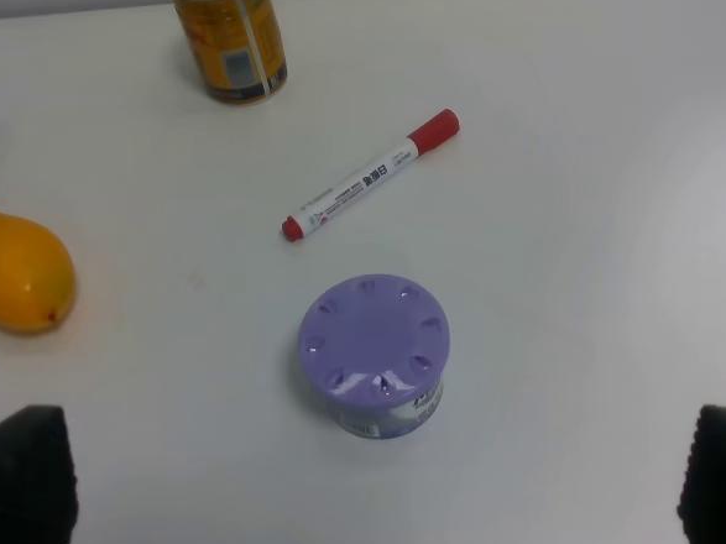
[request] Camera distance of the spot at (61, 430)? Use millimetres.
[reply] It's about 115mm away.
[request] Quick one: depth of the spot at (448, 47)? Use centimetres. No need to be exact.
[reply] I'd say 56cm.
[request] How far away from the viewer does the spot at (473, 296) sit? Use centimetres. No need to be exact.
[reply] Its depth is about 43cm.
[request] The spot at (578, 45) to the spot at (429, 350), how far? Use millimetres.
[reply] Just about 312mm.
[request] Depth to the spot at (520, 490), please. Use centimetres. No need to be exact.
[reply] I'd estimate 36cm.
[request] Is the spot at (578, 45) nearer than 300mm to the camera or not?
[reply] no
